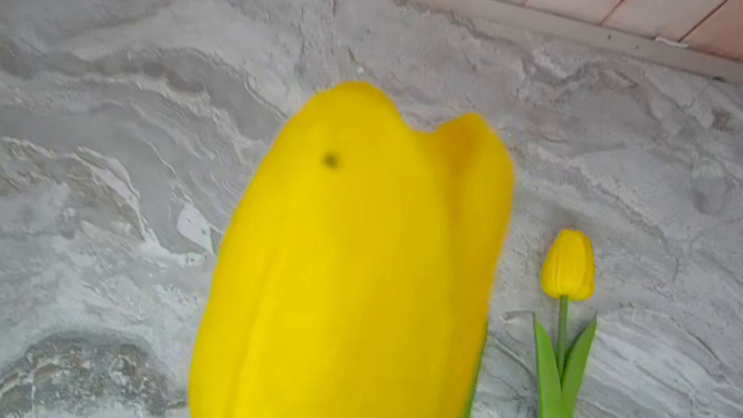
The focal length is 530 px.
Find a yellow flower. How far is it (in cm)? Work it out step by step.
Pixel: (569, 259)
Endpoints: (566, 296), (573, 229)
Apparent size = √((573 - 566)² + (296 - 229)²) = 67 px
Physical size ≈ 4.4 cm
Distance from the camera = focal length · physical size / apparent size = 530 · 4.4 / 67 = 34.8 cm
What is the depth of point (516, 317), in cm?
37.5
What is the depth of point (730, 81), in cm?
43.5
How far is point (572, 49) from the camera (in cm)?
43.4
